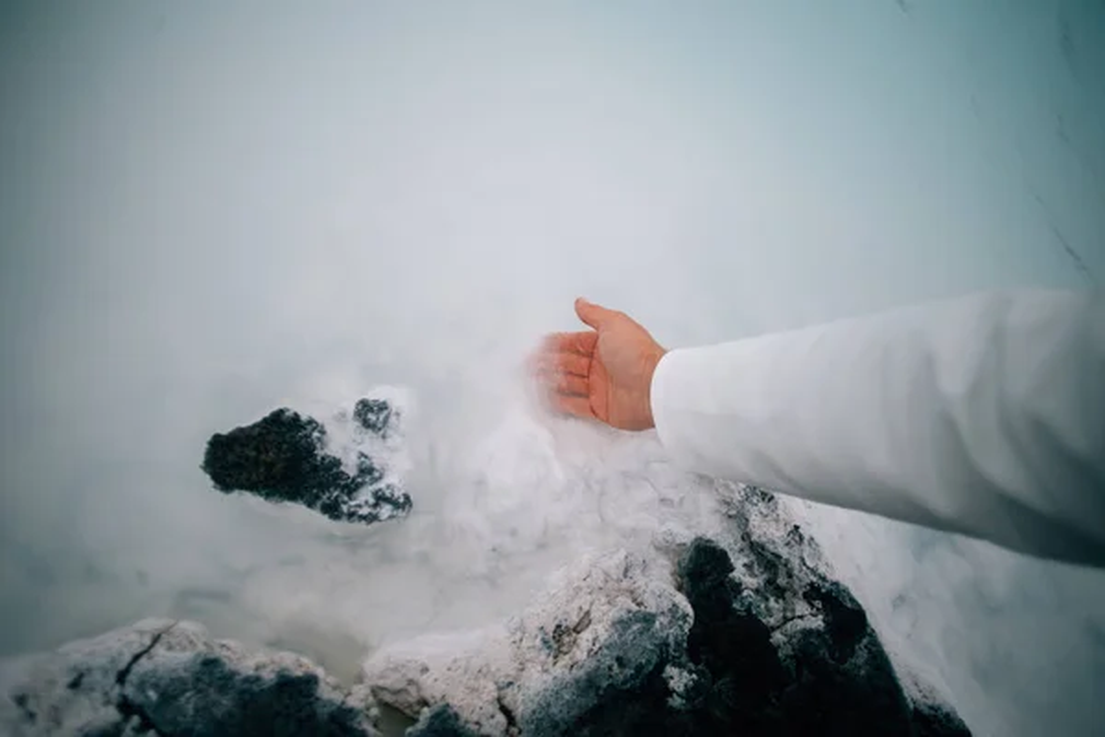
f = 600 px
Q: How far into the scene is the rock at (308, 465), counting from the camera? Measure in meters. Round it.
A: Approximately 0.73 m
